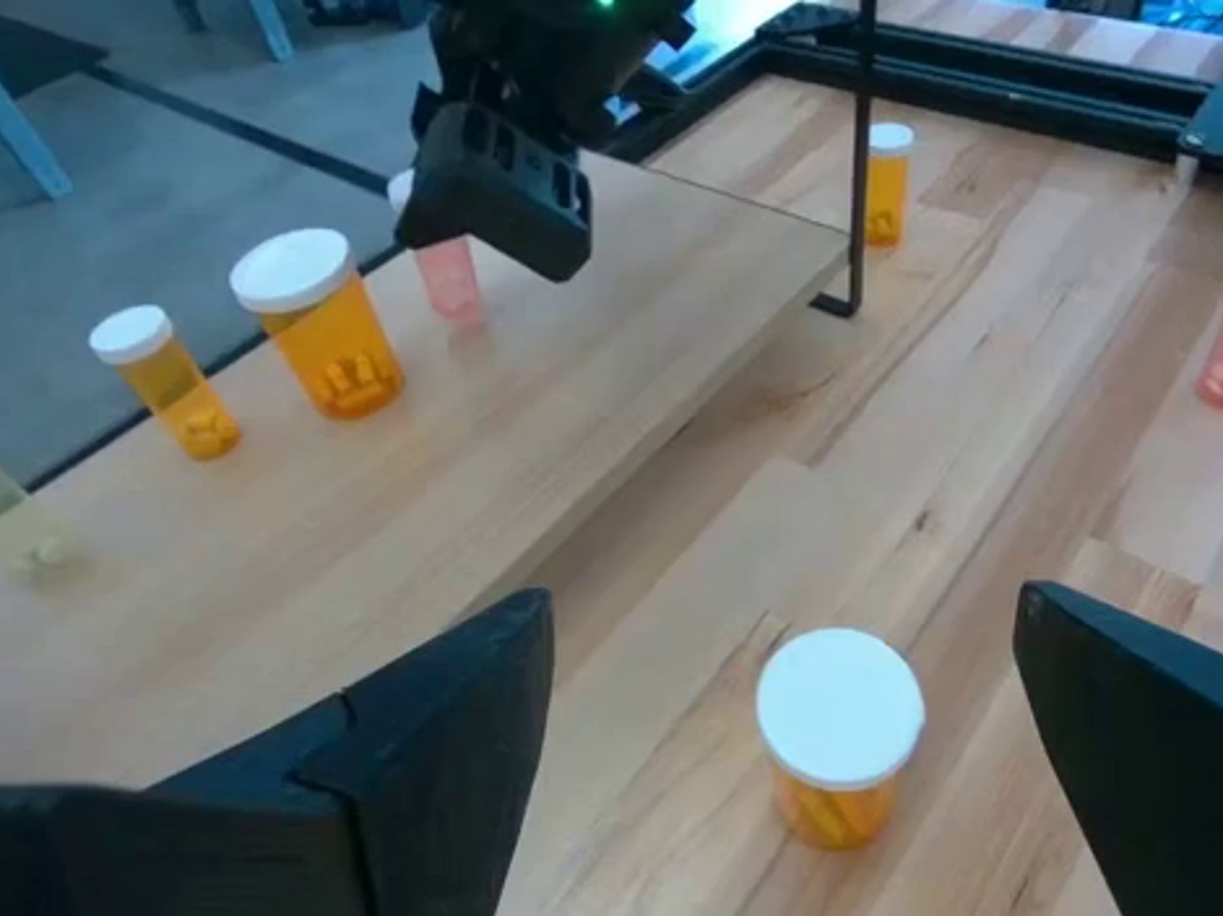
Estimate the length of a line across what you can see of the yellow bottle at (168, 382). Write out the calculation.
Real size: about 2.4 cm
Endpoints: (145, 404), (193, 360)
Size in the image = sqrt((193 - 145)^2 + (404 - 360)^2) = 65 px
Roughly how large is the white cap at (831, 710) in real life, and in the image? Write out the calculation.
Real size: about 4.4 cm
Endpoints: (758, 710), (922, 710)
Size in the image = 922 - 758 = 164 px
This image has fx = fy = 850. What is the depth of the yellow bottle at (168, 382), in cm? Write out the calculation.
Distance from the camera = focal length * real size / size in the image = 850 * 2.4 / 65 = 31.4 cm
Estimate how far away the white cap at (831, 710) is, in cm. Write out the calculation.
Distance from the camera = focal length * real size / size in the image = 850 * 4.4 / 164 = 22.8 cm
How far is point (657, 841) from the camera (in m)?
0.27
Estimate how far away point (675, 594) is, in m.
0.34
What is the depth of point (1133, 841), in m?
0.08
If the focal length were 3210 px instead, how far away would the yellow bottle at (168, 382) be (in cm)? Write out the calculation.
Distance from the camera = focal length * real size / size in the image = 3210 * 2.4 / 65 = 118.5 cm
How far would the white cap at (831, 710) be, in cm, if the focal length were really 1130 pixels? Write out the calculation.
Distance from the camera = focal length * real size / size in the image = 1130 * 4.4 / 164 = 30.3 cm
